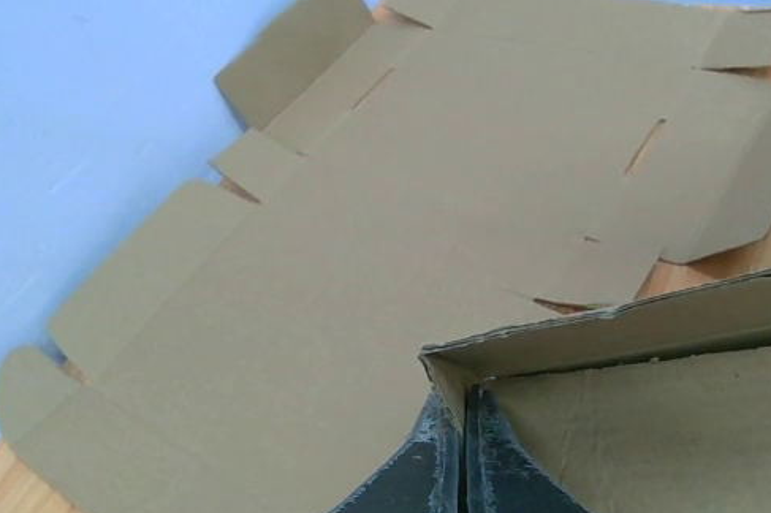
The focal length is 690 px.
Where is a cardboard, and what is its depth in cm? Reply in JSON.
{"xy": [504, 143], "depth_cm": 51.0}
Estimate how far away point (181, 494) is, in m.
0.394
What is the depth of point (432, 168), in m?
0.513
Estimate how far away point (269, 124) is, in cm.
59.5
